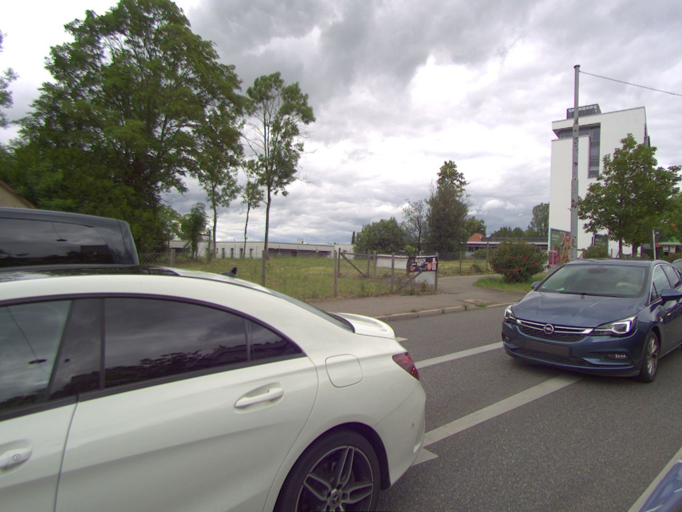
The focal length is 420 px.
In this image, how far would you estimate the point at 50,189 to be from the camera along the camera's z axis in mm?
20459

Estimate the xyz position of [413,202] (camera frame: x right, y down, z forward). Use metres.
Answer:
(10.31, -7.24, 59.57)

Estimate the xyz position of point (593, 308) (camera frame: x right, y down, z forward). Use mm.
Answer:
(3088, 616, 5093)

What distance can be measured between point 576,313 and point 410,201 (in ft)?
181

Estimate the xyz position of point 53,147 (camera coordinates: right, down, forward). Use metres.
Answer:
(-14.53, -5.29, 21.78)

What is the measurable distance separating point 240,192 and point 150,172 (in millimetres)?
14040

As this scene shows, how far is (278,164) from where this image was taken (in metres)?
33.2

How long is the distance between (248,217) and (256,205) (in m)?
1.44

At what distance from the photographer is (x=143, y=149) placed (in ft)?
75.1

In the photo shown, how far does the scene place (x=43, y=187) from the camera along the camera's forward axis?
64.2 feet

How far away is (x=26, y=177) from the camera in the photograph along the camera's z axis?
20.0 m

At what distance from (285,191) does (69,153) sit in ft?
48.5

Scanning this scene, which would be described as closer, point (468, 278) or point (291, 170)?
point (468, 278)

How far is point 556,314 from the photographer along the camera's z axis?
512 centimetres

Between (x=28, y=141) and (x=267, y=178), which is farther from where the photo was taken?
(x=267, y=178)

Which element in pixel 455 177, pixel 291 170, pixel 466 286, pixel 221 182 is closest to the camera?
pixel 466 286

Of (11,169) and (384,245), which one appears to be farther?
(384,245)

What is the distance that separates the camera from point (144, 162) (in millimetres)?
24694

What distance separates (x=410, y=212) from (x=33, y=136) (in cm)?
4783

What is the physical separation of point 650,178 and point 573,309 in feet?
88.4

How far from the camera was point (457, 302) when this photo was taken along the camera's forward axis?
12.2 meters

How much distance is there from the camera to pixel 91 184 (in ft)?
70.8

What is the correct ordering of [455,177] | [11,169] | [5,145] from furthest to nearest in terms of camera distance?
1. [455,177]
2. [11,169]
3. [5,145]
